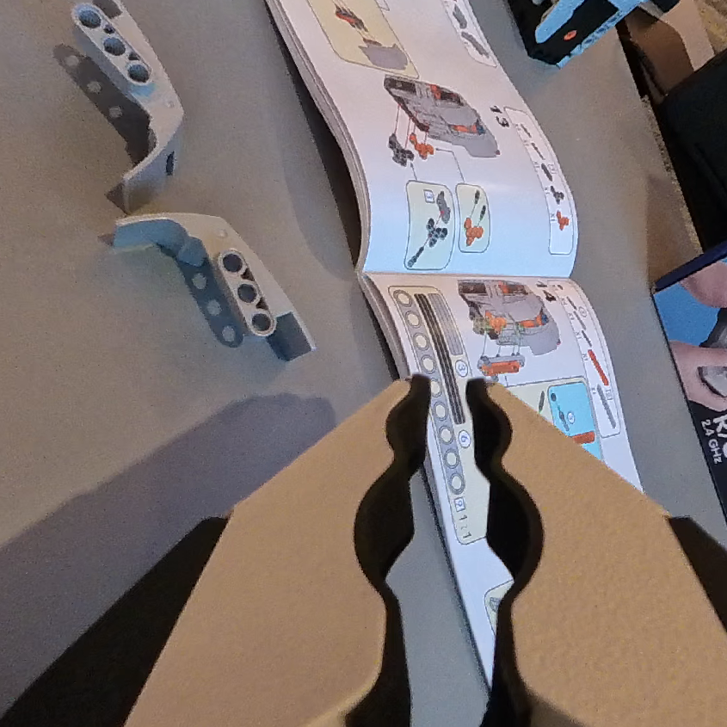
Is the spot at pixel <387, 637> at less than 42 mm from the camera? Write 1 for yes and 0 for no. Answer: 0
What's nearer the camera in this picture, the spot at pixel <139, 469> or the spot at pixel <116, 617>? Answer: the spot at pixel <116, 617>
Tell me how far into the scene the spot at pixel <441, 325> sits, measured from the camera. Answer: roughly 246 mm
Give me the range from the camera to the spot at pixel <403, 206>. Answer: roughly 246 mm
